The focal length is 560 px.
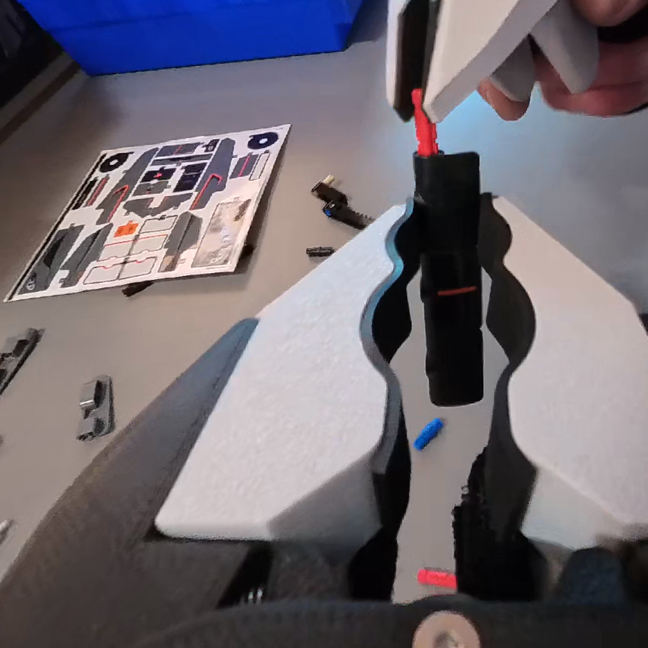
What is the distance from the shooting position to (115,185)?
0.446 meters

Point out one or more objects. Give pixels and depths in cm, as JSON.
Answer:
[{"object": "desk", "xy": [579, 173], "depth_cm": 30.0}, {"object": "red pin", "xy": [423, 130], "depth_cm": 11.9}]

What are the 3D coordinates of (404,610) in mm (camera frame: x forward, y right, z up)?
(55, 8, -26)

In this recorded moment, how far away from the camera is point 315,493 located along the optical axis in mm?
71

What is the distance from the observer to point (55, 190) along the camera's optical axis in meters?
0.473

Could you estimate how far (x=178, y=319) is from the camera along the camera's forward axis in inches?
13.60

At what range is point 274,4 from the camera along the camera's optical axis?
0.446 metres

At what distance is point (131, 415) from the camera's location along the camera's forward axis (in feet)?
1.037

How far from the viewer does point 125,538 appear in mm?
71

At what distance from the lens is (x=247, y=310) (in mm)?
331
